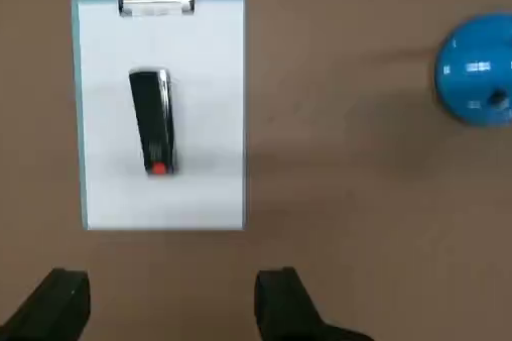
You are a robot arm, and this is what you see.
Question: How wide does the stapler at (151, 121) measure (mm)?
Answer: 39 mm

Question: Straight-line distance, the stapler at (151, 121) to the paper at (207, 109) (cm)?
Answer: 9.7 cm

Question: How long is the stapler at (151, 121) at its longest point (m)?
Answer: 0.123 m

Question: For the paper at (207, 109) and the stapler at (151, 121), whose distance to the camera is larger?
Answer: the paper

